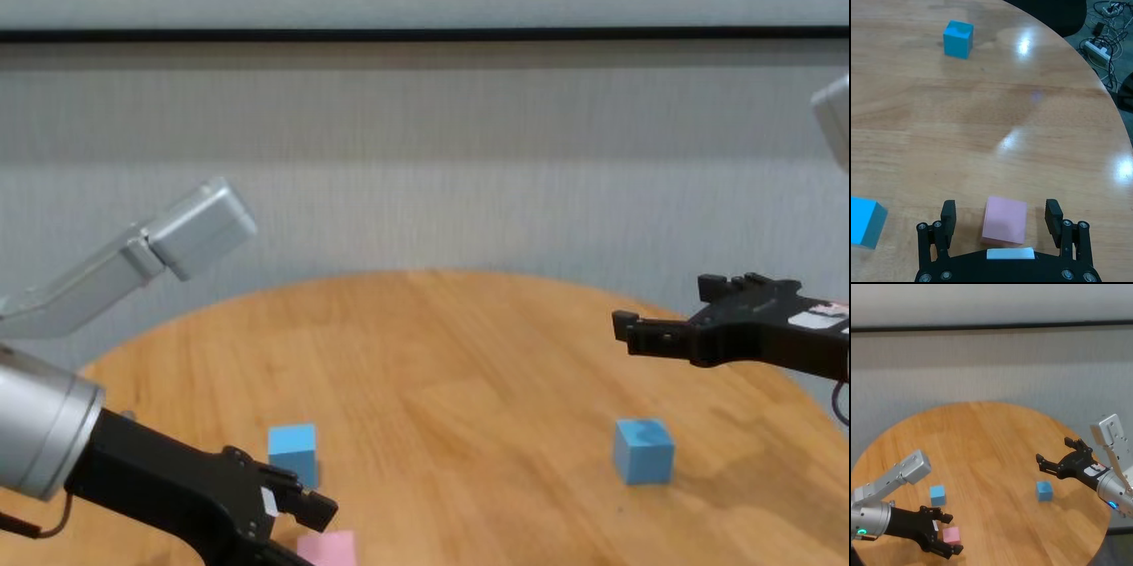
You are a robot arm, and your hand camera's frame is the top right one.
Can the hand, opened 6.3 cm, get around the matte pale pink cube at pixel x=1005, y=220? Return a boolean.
true
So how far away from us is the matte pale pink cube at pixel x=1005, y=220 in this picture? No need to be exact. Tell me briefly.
17 cm or so.
